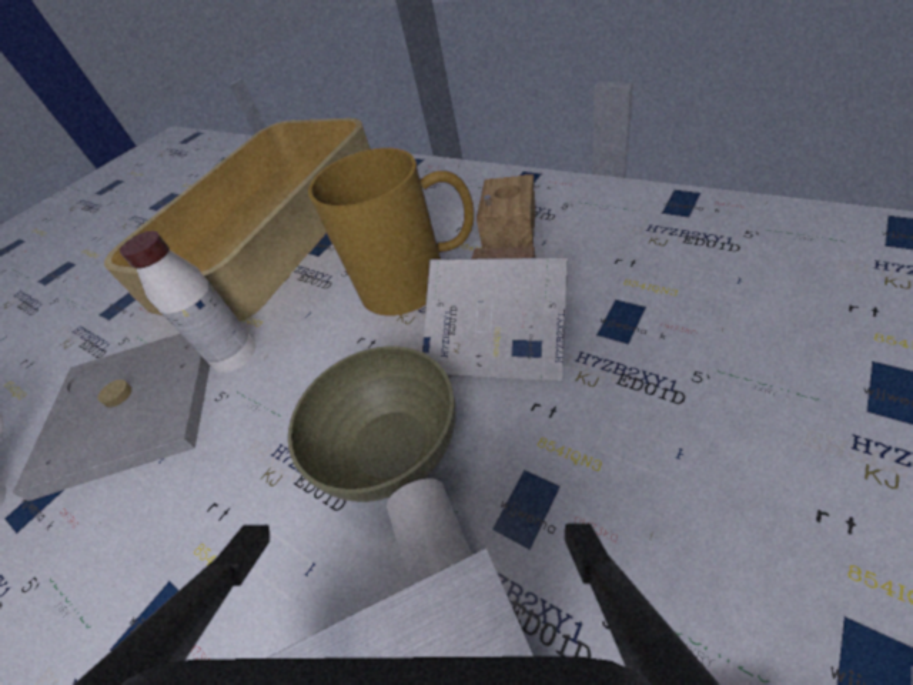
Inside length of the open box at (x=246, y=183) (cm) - 31.3 centimeters
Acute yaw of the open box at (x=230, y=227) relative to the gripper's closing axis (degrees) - 68 degrees
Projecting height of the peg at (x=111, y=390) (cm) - 0.8 centimeters
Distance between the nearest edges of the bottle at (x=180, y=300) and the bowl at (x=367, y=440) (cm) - 12.5 centimeters
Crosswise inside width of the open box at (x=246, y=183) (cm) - 15.7 centimeters
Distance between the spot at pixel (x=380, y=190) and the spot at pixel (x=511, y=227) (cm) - 13.0 centimeters
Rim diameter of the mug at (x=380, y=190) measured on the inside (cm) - 8.6 centimeters
